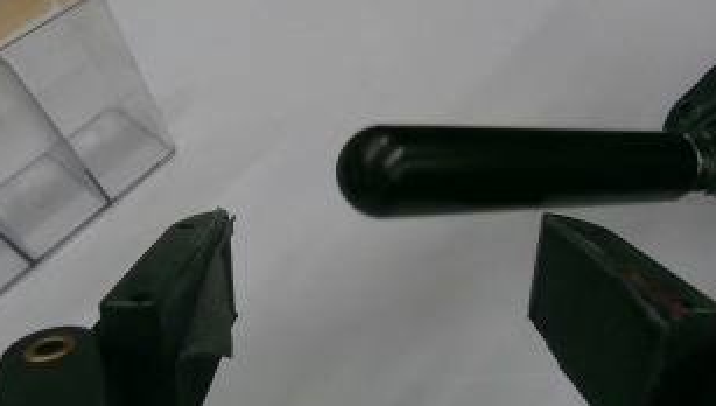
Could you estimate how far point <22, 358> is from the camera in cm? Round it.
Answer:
6
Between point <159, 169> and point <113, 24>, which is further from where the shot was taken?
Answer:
point <159, 169>
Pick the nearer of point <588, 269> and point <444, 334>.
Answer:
point <588, 269>
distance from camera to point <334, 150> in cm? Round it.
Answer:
25
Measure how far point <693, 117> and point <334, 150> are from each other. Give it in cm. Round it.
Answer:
15
